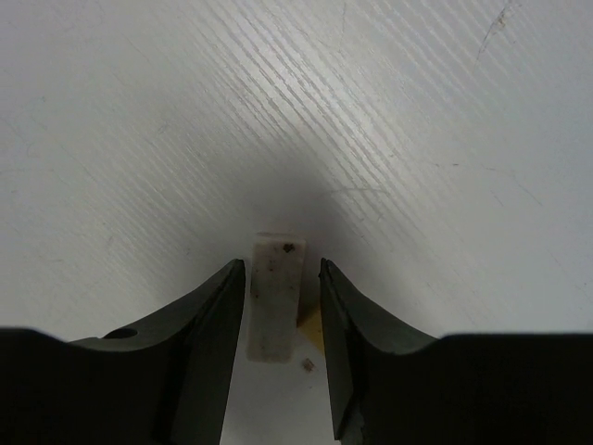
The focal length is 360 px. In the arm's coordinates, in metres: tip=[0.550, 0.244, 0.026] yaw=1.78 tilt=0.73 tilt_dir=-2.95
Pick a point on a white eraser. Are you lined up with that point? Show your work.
White eraser: at (279, 254)
Spot straight below the gripper: (281, 268)
Gap right in the image ≈ -0.001 m
Gap up in the image ≈ 0.006 m
Image right, in the arm's axes = (cos(yaw), sin(yaw)) = (cos(1.78), sin(1.78)) = (-0.208, 0.978)
Image up, in the arm's axes = (-sin(yaw), cos(yaw)) = (-0.978, -0.208)
Move = gap right × image right + gap up × image up = -0.001 × (-0.208, 0.978) + 0.006 × (-0.978, -0.208) = (-0.006, -0.002) m
Target = tip + move = (0.550, 0.244) + (-0.006, -0.002) = (0.544, 0.242) m
Distance to move = √((-0.006)² + (-0.002)²) = 0.006 m
Lined up (within 0.02 m)? 0.006 < 0.02, so yes
